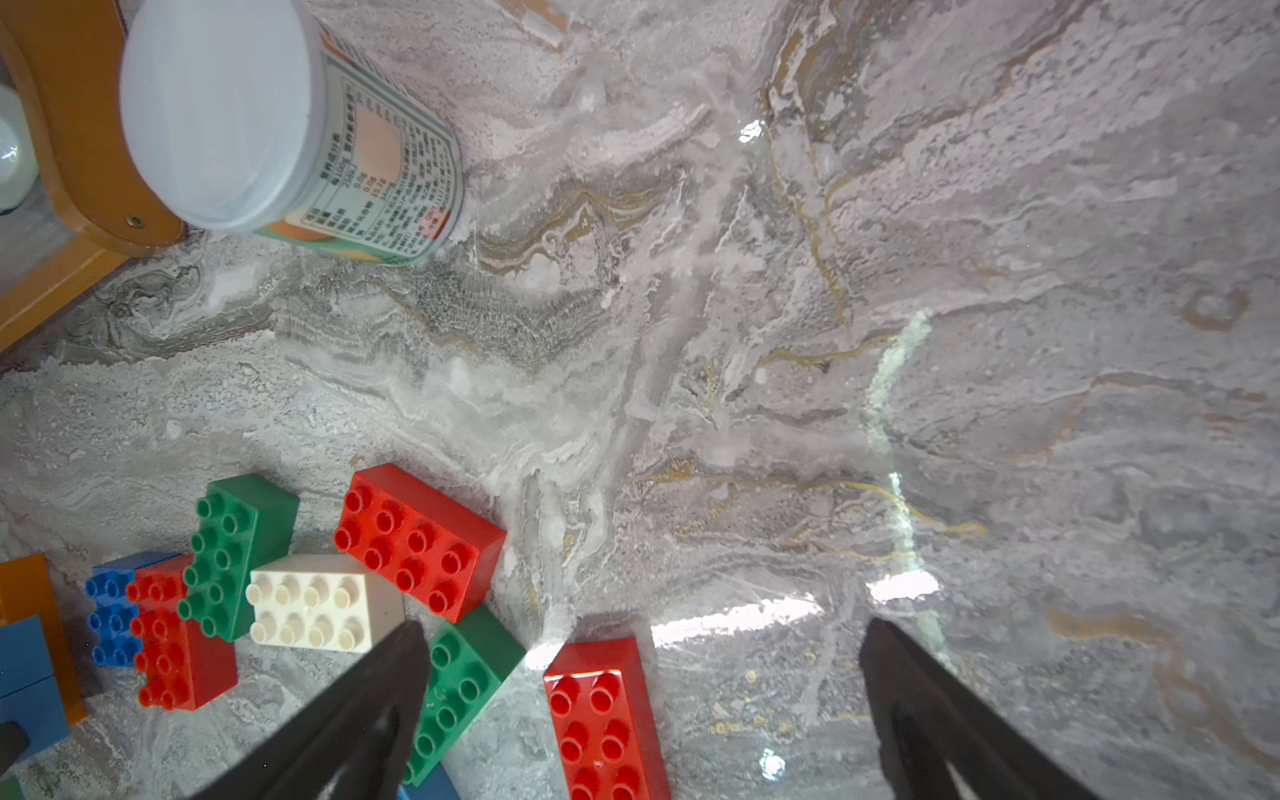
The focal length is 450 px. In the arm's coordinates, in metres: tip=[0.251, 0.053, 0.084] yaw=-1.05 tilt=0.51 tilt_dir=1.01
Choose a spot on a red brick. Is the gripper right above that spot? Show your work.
Red brick: at (603, 721)
Where the gripper would land: (694, 535)
Error right in the image ≈ -0.030 m
Error up in the image ≈ -0.060 m
Image right, in the arm's axes = (cos(yaw), sin(yaw)) = (cos(-1.05), sin(-1.05)) = (0.498, -0.867)
Image up, in the arm's axes = (-sin(yaw), cos(yaw)) = (0.867, 0.498)
Move = error right × image right + error up × image up = -0.030 × (0.498, -0.867) + (-0.060) × (0.867, 0.498) = (-0.067, -0.004) m
Goal = tip + move = (0.251, 0.053) + (-0.067, -0.004) = (0.184, 0.049) m
Length of the move = √((-0.067)² + (-0.004)²) = 0.067 m
Lined up (within 0.02 m)? 0.067 ≥ 0.02, so no
